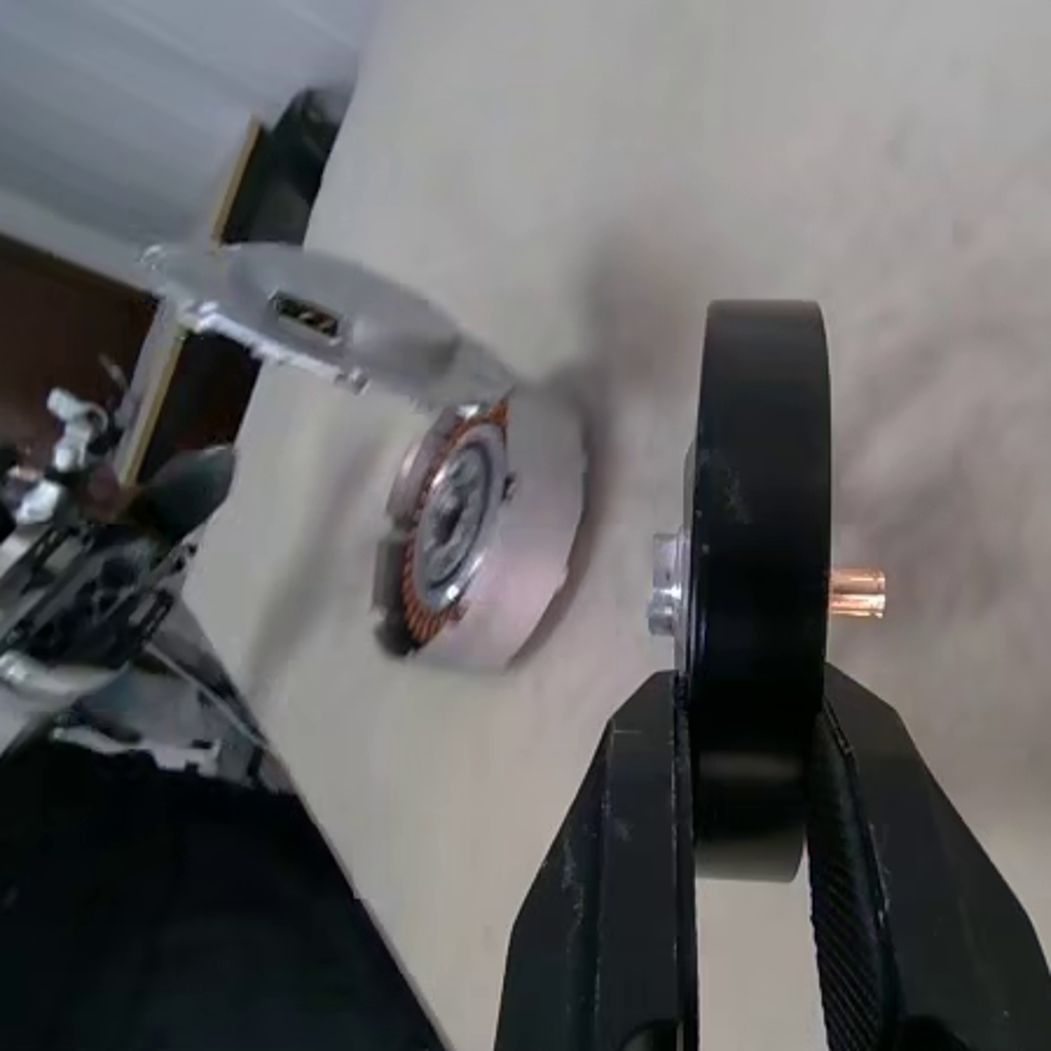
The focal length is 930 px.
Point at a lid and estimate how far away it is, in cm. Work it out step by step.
Position in the image: (296, 305)
Edge pixels: (145, 251), (511, 383)
Apparent size = sqrt((511 - 145)^2 + (383 - 251)^2) = 389 px
Physical size: about 9.5 cm
Distance from the camera = focal length * physical size / apparent size = 930 * 9.5 / 389 = 22.7 cm
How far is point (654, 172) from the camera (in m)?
0.296
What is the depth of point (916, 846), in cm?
7.1
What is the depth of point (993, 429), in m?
0.161
